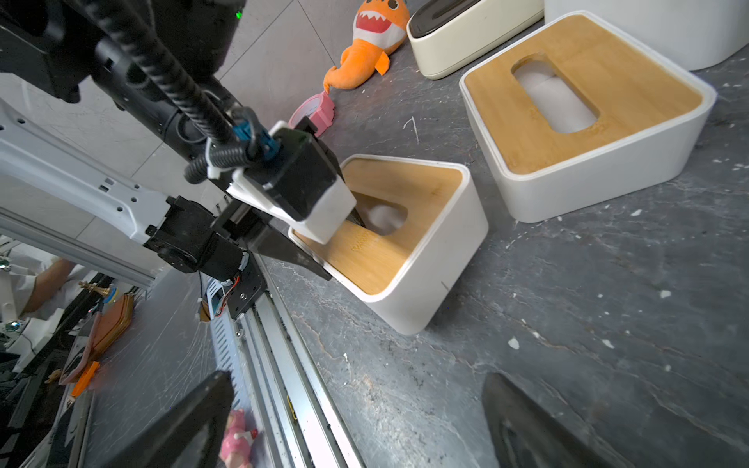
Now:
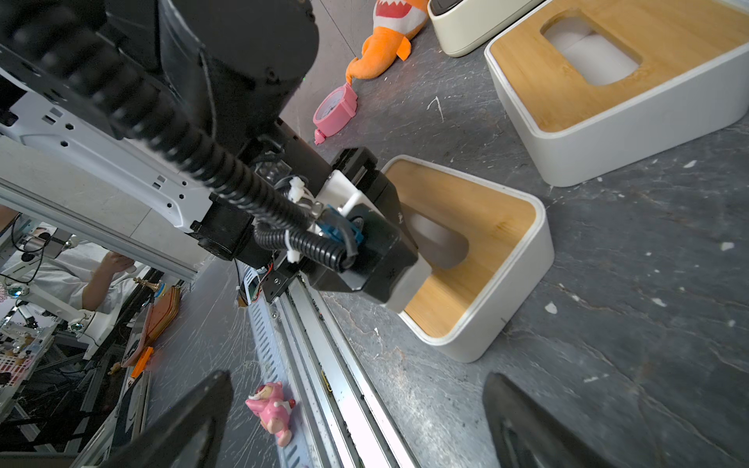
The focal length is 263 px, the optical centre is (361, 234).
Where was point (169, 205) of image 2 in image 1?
[119, 209]
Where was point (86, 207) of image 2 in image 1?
[22, 205]
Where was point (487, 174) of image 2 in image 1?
hidden
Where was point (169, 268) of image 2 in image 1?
[121, 274]
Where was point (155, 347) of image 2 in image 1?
[101, 361]
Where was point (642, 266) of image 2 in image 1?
[594, 307]
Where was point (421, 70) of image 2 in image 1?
[398, 87]
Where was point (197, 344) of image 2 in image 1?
[151, 360]
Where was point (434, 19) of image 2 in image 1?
[413, 40]
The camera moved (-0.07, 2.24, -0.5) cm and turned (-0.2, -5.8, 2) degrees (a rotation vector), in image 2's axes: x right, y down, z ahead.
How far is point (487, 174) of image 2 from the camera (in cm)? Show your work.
Same point in image 1: hidden, so can't triangulate
Estimated depth ≈ 29.2 cm
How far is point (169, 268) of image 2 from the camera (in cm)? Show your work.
Same point in image 1: (121, 274)
Lens distortion: small
Corrected for the turn = (121, 274) rotated by (0.2, 5.8, -2) degrees = (167, 277)
Parallax in y = 277 - 268 = 9 px, too small to triangulate
Estimated depth ≈ 69.7 cm
